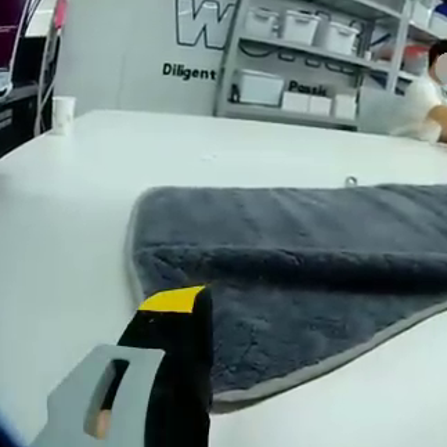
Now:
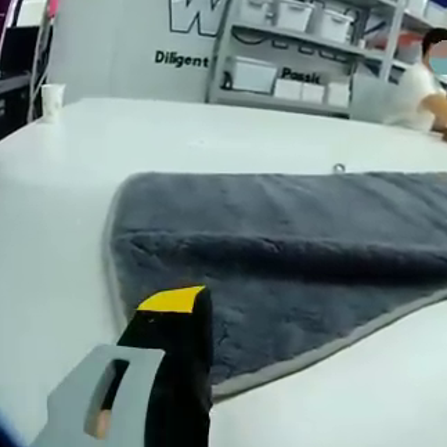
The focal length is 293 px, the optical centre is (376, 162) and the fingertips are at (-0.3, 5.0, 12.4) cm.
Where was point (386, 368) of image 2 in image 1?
[406, 370]
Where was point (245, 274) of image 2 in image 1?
[269, 285]
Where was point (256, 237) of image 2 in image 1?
[277, 249]
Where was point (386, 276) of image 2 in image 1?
[402, 284]
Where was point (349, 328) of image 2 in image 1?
[369, 334]
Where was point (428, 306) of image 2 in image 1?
[442, 312]
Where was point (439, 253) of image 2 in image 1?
out of view
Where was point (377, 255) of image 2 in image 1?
[393, 264]
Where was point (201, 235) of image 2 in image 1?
[224, 249]
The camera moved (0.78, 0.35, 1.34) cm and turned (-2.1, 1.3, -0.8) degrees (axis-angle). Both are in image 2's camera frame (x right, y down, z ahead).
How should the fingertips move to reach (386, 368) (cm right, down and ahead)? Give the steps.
Match in image 1: (406, 370)
Lens distortion: too large to triangulate
Estimated depth ≈ 15.1 cm
Right of the camera ≈ 0.7 cm
Down from the camera ≈ 13.0 cm
From the fingertips = (right, down, depth) − fingertips = (0.7, 13.0, 15.1) − (-0.3, 5.0, 12.4) = (1.0, 8.0, 2.7) cm
Between the fingers? no
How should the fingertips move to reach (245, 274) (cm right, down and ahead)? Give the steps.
Match in image 1: (269, 285)
Lens distortion: too large to triangulate
Estimated depth ≈ 19.9 cm
Right of the camera ≈ -10.1 cm
Down from the camera ≈ 8.7 cm
From the fingertips = (right, down, depth) − fingertips = (-10.1, 8.7, 19.9) − (-0.3, 5.0, 12.4) = (-9.8, 3.7, 7.5) cm
Between the fingers? no
